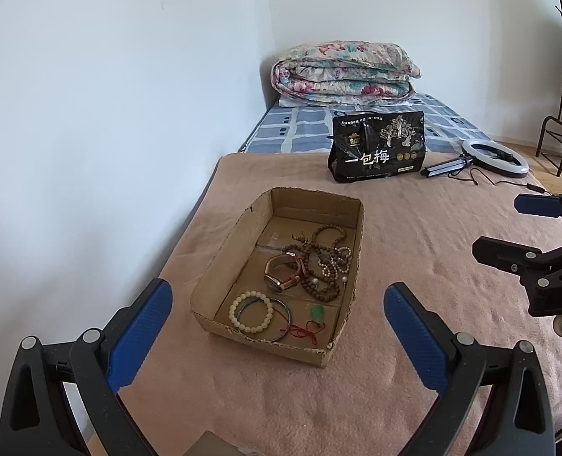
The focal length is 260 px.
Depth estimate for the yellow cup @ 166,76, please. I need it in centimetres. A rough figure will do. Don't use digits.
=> not in the image
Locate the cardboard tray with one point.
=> 229,253
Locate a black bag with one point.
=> 379,147
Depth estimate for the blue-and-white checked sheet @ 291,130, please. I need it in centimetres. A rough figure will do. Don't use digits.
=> ninety-one centimetres
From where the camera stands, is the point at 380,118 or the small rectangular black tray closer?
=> not found
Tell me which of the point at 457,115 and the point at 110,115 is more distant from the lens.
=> the point at 457,115
